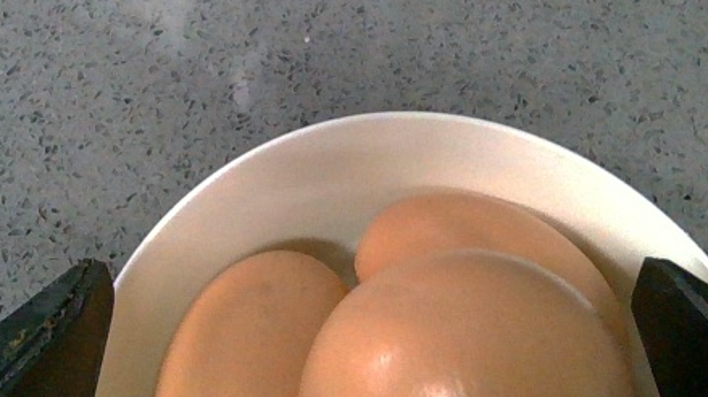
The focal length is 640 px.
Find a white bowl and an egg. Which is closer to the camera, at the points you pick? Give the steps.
White bowl: pixel (307, 191), depth ≈ 13.0 cm
Egg: pixel (465, 388), depth ≈ 8.3 cm
Compare the depths: 8.3 < 13.0
Answer: egg
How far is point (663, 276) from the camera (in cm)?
9.3
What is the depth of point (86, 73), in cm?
20.4
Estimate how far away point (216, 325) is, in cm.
11.4
